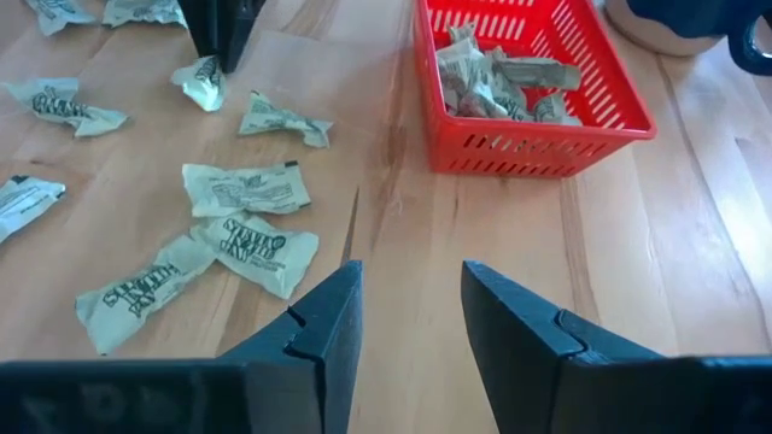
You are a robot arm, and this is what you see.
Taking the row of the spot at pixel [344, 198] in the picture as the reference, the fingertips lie below it.
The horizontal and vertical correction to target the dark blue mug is 22.7 cm right and 9.1 cm up.
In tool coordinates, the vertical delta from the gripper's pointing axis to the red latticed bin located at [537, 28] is 8.3 cm up.
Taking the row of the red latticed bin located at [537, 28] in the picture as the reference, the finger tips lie below it.
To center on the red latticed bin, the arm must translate right.
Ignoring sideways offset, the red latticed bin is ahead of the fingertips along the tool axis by 22.1 cm.
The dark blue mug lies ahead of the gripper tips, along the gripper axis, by 23.3 cm.
